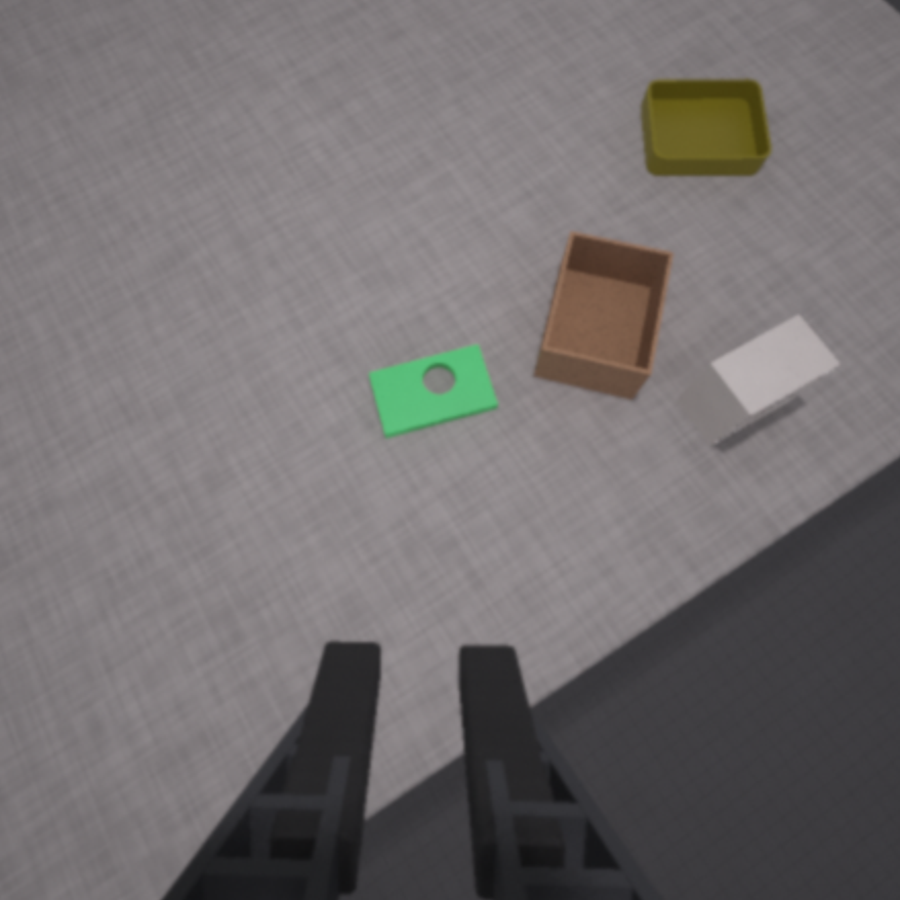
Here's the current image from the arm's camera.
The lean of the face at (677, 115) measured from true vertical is 90°.
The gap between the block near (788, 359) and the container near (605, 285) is 2.8 cm.
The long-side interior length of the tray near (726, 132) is 7.9 cm.
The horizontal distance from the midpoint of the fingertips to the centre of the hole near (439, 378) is 17.4 cm.
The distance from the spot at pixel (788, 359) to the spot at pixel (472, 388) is 18.6 cm.
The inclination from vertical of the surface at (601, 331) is 90°.
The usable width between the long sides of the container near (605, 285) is 6.2 cm.
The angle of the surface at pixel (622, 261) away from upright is 0°.
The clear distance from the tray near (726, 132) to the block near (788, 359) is 14.6 cm.
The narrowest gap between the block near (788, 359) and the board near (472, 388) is 11.8 cm.
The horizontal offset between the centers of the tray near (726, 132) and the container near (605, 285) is 18.5 cm.
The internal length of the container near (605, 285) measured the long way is 8.2 cm.
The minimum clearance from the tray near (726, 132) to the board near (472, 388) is 19.3 cm.
